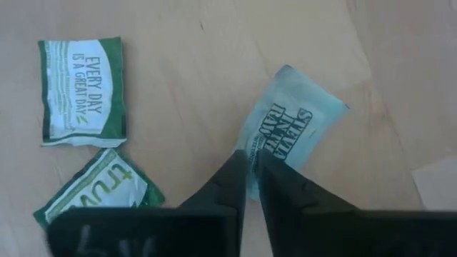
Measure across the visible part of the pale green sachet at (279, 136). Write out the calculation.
Real size ≈ 3.3 cm
Edges: (251, 113), (308, 159)
Size in the image = √((308 - 251)² + (159 - 113)²) = 73 px
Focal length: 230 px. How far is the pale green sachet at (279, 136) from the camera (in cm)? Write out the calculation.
Depth = focal length × real size / size in the image = 230 × 3.3 / 73 = 10.4 cm
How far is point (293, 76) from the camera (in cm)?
10.0
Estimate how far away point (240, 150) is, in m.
0.106
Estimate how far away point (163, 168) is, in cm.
10.8
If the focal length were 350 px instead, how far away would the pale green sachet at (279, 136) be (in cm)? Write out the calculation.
Depth = focal length × real size / size in the image = 350 × 3.3 / 73 = 15.8 cm
